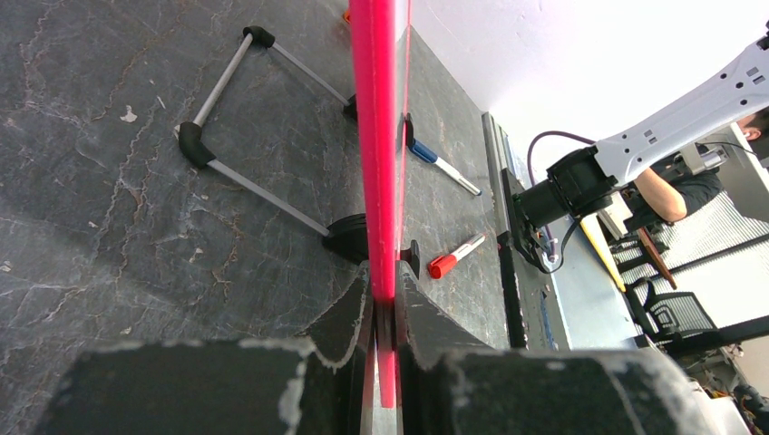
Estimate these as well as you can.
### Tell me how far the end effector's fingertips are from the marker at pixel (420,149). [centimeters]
29.9 cm.

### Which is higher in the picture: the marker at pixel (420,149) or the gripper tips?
The marker at pixel (420,149).

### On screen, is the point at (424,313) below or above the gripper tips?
Below.

